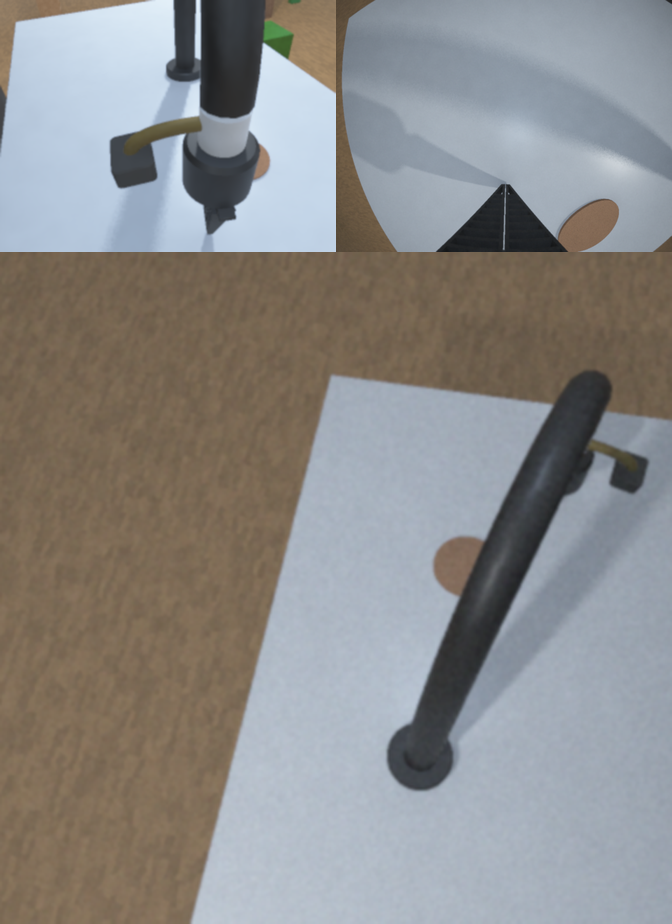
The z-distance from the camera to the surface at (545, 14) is 138mm.
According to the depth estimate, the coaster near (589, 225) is 165mm from the camera.
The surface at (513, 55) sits 143mm from the camera.
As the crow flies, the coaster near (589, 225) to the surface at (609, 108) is 155mm.
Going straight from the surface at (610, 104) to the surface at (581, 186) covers 100mm.
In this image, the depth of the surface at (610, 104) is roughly 151mm.
